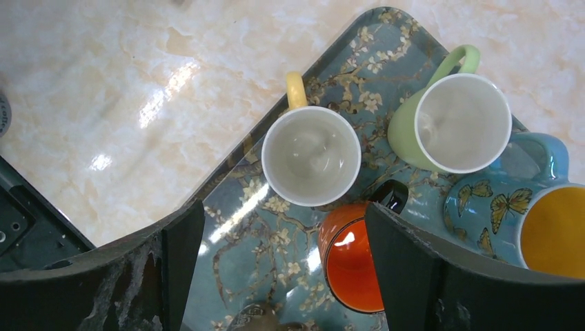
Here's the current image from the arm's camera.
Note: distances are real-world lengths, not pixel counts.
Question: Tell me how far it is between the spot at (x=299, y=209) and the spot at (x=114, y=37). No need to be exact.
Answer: Roughly 29 centimeters.

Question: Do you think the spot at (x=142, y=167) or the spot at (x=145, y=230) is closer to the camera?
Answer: It's the spot at (x=145, y=230).

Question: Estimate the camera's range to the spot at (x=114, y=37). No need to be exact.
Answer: Depth: 34 centimeters.

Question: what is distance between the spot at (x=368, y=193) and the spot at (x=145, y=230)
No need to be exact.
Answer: They're about 28 centimeters apart.

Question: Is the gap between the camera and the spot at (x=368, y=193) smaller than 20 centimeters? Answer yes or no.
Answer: No.

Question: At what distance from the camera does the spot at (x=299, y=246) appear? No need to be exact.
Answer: About 35 centimeters.

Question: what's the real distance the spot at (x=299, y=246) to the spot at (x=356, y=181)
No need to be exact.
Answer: Straight line: 10 centimeters.

